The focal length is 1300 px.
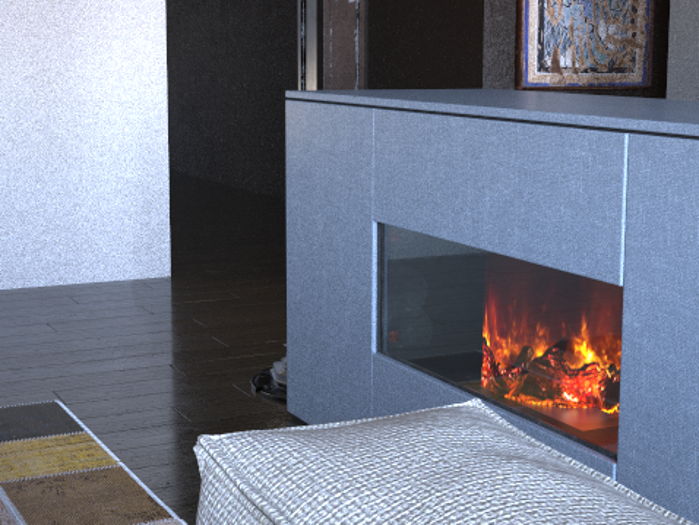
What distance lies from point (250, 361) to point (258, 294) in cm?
109

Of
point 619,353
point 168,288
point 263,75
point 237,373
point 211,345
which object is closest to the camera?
point 619,353

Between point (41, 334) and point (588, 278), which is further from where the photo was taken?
point (41, 334)

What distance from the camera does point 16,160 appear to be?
5.09 m

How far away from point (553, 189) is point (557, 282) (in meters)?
0.17

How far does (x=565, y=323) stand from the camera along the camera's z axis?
2.26m

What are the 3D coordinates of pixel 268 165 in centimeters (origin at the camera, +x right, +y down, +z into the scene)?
(-52, -62, 834)

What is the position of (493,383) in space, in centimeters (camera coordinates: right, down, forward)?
(28, 23, 249)

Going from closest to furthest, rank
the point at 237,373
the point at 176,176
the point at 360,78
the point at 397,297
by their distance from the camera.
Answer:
the point at 397,297, the point at 360,78, the point at 237,373, the point at 176,176

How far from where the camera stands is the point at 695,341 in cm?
193

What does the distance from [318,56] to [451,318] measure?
112 cm

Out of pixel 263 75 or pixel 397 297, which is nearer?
pixel 397 297

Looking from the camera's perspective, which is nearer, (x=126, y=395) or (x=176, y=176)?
(x=126, y=395)

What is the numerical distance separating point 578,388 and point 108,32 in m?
3.42

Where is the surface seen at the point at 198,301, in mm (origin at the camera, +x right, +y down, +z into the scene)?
(-566, 148, 4891)

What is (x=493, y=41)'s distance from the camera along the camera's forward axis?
5.95m

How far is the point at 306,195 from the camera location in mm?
3172

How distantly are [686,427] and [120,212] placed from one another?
366cm

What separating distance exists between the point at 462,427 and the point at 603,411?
4.03 feet

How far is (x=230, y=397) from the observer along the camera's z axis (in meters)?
3.57

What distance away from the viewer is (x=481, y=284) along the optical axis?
8.20 feet

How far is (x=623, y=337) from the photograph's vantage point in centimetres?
208

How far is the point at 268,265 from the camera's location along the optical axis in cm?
571
